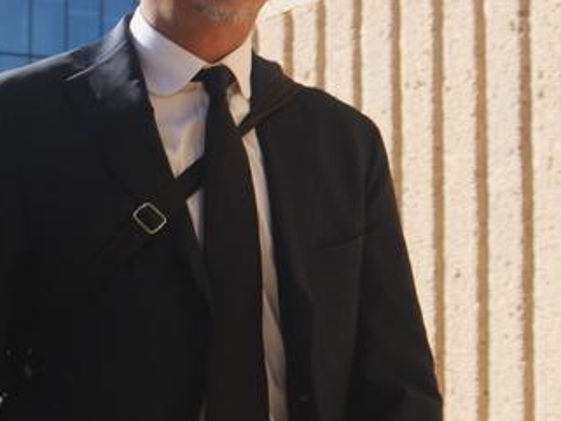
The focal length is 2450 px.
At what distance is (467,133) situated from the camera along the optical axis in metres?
5.32

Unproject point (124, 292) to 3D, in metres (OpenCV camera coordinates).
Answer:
(-0.23, 0.12, 3.67)

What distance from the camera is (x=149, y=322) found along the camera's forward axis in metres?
3.65

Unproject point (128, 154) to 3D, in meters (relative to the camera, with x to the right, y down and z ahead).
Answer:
(-0.23, -0.09, 3.77)

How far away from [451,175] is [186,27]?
1.63m

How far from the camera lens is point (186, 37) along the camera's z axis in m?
3.86

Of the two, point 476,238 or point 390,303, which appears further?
point 476,238

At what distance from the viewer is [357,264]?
3.89 meters

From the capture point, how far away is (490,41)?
17.2ft

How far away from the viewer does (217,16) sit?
381 centimetres

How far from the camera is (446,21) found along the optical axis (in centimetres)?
541

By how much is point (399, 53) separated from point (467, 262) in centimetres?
58

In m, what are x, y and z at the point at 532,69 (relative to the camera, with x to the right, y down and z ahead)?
(0.53, -0.30, 5.10)

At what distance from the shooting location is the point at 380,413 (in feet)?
12.7

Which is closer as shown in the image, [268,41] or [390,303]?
[390,303]

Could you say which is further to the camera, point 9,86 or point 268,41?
point 268,41

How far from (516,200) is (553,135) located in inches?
7.4

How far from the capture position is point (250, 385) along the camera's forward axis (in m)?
3.61

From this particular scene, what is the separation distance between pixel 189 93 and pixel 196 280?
369 mm

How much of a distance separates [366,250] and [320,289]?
204 millimetres

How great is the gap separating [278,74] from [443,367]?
5.05 feet
